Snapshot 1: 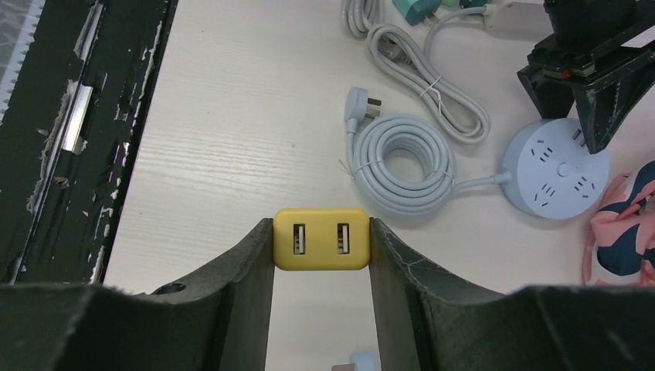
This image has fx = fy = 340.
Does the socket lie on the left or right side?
Right
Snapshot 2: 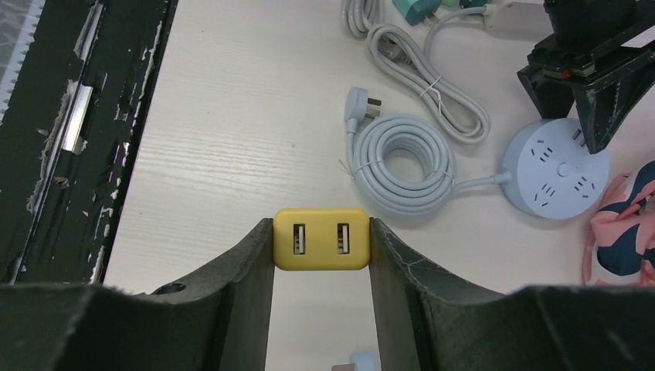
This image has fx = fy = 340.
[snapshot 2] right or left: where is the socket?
Right
